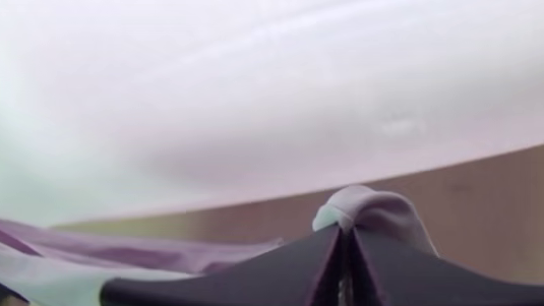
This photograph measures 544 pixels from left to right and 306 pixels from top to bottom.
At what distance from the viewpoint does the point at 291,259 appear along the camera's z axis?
0.070 metres

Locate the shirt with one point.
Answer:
[379, 207]

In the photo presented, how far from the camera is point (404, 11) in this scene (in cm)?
31.2

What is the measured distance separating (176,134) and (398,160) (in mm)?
315

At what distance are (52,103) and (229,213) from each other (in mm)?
325

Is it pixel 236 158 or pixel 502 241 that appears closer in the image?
pixel 502 241

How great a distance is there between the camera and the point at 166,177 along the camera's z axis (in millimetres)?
555

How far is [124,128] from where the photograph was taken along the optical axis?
1.556 ft

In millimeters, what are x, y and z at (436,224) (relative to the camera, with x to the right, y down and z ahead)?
(202, 91, 395)

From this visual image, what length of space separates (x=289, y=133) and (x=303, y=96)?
2.65 inches

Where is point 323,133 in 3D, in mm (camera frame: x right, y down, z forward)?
(68, -25, 457)

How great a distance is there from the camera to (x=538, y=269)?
11.84 inches

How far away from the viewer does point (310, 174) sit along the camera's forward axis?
51.2 centimetres

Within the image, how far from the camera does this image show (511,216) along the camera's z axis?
0.354m

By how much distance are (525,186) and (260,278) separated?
449 mm

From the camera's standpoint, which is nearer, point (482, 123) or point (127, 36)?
point (127, 36)

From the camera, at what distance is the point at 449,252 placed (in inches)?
14.43

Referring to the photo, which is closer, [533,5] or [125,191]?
[533,5]
